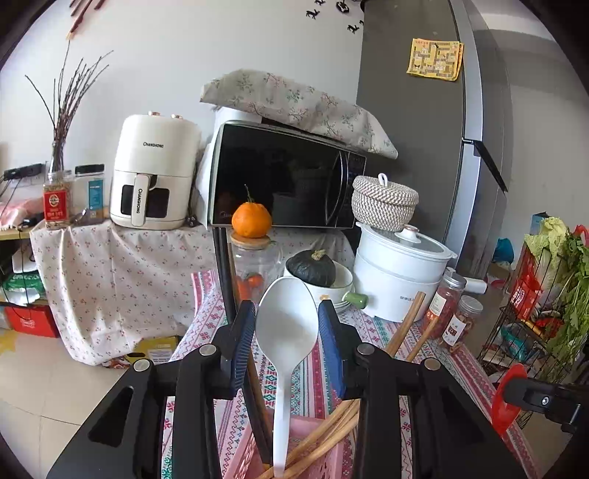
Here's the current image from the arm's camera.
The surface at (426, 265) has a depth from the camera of 38 centimetres.
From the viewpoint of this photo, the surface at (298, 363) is 12 centimetres away.
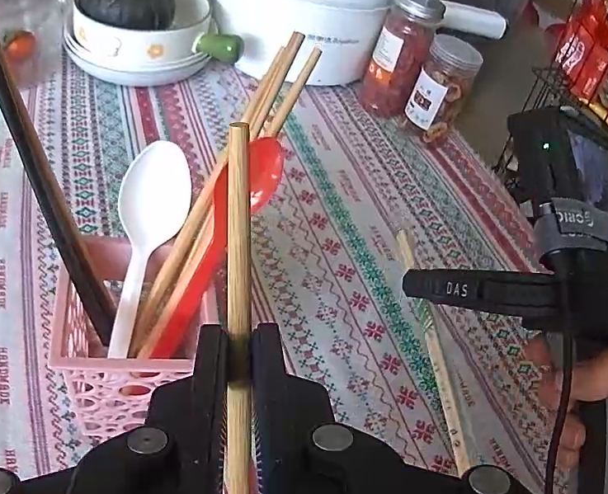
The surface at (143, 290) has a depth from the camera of 25 centimetres.
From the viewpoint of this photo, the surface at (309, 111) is 55 centimetres away.
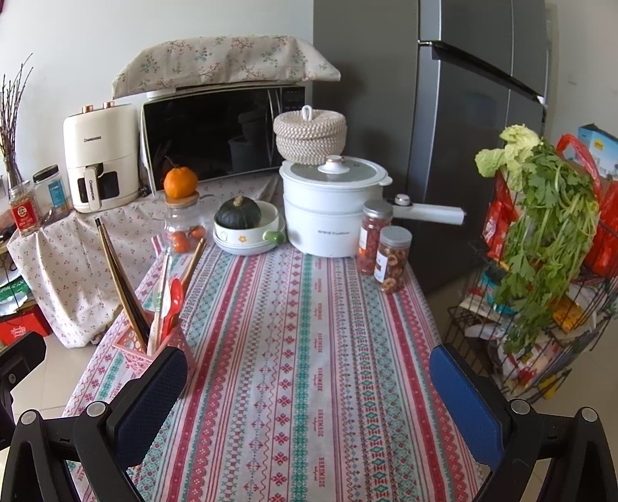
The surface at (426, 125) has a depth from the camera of 61 centimetres.
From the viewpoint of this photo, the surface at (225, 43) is 53 centimetres away.
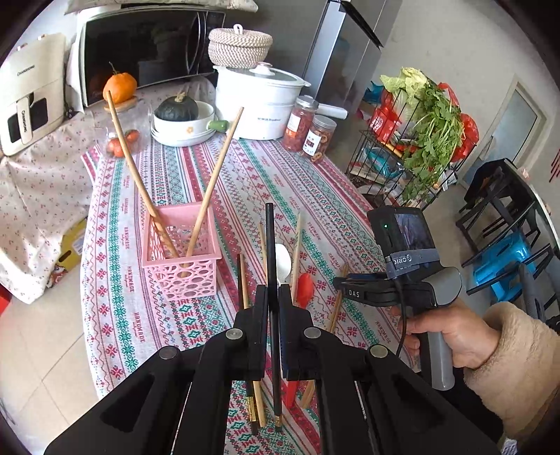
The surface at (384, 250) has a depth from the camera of 20 centimetres.
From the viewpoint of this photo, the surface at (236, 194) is 40 centimetres away.
